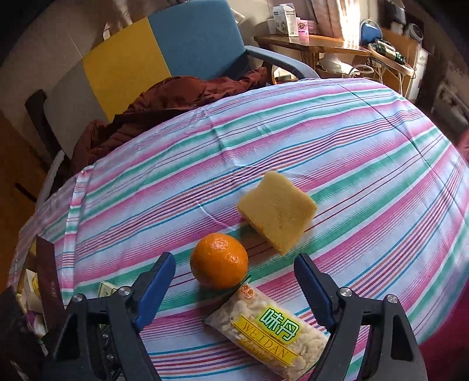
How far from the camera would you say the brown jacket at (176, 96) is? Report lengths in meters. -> Somewhere near 0.393 meters.
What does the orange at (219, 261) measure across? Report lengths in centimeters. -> My estimate is 4.8 centimeters.
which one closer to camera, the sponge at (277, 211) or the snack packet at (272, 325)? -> It looks like the snack packet is nearer.
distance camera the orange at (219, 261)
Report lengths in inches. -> I'd estimate 5.2 inches.
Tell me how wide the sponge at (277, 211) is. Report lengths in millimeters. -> roughly 61 millimeters
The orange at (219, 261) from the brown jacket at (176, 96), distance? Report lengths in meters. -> I get 0.442 meters.
